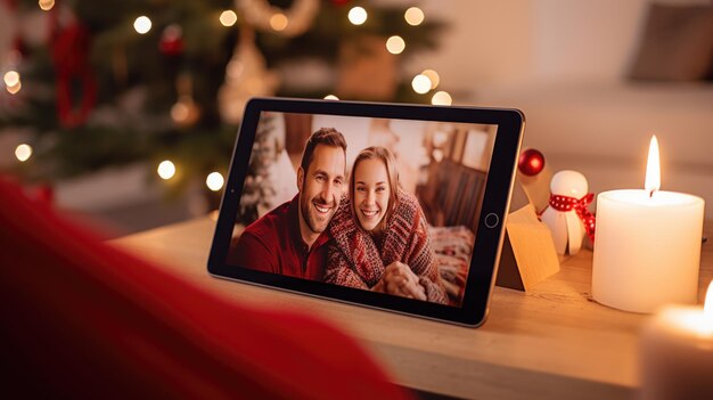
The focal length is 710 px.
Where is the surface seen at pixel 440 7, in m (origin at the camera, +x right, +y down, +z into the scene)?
(0.37, -0.84, 3.09)

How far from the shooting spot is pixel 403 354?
53 cm

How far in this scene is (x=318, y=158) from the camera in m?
0.67

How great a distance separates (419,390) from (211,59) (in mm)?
1785

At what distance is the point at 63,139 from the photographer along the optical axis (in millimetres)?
2199

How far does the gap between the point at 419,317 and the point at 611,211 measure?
0.60ft

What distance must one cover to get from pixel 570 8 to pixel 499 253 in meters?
2.16

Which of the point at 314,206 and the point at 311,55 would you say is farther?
the point at 311,55

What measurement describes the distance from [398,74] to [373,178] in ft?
5.84

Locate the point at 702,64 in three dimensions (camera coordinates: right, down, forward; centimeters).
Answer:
(101, -40, 207)

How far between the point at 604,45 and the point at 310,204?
2055 mm

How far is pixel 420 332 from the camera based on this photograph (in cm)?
56

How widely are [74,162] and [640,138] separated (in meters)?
1.65

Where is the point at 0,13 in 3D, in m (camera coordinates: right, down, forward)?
(-1.42, -0.74, 2.82)

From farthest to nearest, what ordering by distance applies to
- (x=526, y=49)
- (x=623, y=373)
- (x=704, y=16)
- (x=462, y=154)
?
(x=526, y=49) → (x=704, y=16) → (x=462, y=154) → (x=623, y=373)

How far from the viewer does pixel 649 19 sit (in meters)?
2.22

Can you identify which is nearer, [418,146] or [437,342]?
[437,342]

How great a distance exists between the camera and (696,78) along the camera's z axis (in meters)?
2.10

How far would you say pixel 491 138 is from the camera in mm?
610

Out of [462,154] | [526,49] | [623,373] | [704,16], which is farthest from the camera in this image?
[526,49]

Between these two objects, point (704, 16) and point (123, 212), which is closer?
point (704, 16)

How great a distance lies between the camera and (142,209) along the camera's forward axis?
306cm

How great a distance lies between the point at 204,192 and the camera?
2.27 meters
